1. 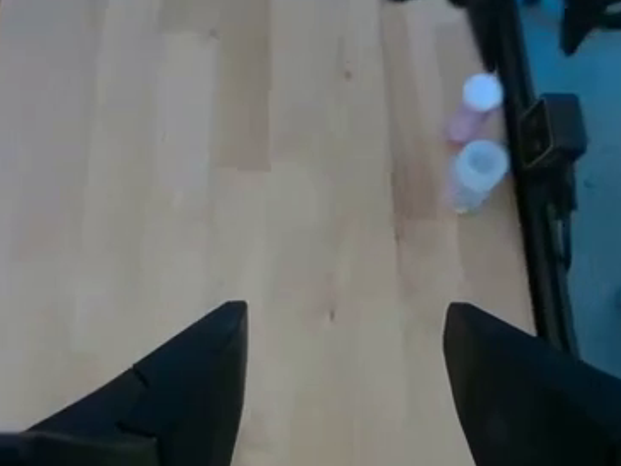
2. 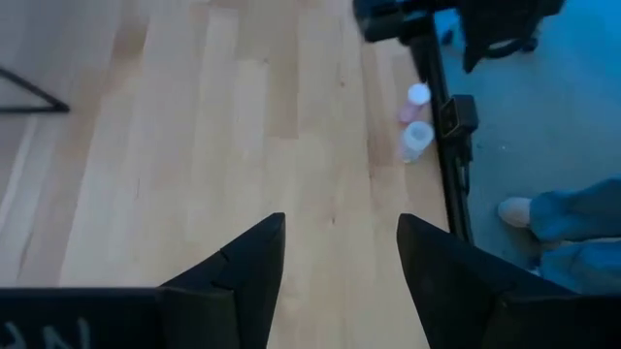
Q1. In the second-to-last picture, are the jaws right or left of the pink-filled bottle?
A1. left

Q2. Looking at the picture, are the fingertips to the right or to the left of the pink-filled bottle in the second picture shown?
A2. left

